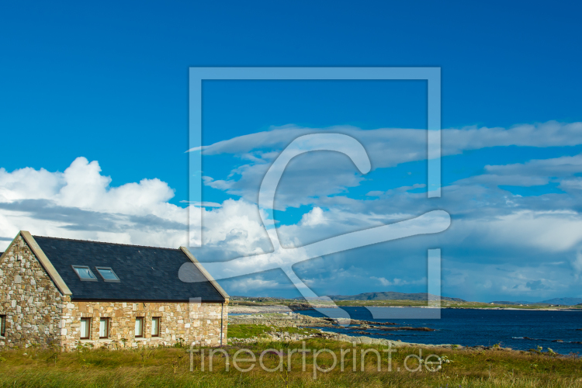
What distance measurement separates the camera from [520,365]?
30.2 m

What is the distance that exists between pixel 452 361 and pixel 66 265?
22555mm

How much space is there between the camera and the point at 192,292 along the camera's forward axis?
116 feet

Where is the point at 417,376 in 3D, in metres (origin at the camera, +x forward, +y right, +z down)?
(18.02, 4.24, 6.12)

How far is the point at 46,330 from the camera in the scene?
28658mm

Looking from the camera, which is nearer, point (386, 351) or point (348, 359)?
point (348, 359)

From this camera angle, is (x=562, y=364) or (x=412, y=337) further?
(x=412, y=337)

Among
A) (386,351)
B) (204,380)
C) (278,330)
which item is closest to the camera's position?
(204,380)

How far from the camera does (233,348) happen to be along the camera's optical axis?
109ft

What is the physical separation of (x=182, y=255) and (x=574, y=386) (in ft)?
98.5

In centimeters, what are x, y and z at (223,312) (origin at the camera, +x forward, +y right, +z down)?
(3645, -445, 789)

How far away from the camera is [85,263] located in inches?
1287

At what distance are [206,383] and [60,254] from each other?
71.8ft

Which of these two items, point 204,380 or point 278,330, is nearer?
point 204,380

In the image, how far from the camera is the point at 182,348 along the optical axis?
31063mm

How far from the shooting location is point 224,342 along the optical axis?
1449 inches

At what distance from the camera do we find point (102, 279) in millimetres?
31954

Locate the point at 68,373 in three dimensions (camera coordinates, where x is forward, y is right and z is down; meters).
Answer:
(14.70, -5.87, 4.79)

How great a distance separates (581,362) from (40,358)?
95.1 feet

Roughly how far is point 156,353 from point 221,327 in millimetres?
9085

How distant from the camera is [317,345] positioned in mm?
37875

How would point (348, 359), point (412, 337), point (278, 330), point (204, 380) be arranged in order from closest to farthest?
1. point (204, 380)
2. point (348, 359)
3. point (278, 330)
4. point (412, 337)

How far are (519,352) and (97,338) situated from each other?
97.2 feet
